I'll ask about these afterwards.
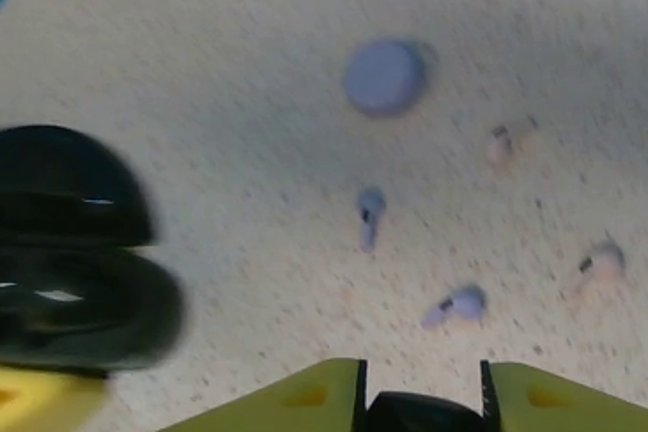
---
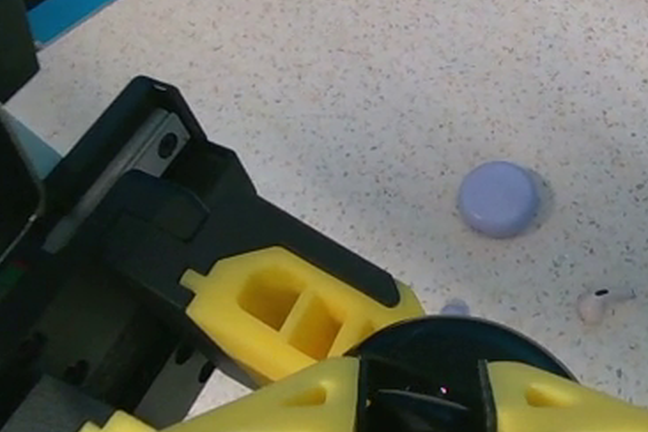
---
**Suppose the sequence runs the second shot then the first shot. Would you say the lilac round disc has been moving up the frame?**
yes

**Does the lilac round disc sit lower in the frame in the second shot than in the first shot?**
yes

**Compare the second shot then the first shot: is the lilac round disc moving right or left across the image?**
left

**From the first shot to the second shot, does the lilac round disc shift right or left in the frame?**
right

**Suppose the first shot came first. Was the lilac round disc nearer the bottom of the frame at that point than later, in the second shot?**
no

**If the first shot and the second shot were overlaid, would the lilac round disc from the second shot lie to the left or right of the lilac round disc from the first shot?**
right

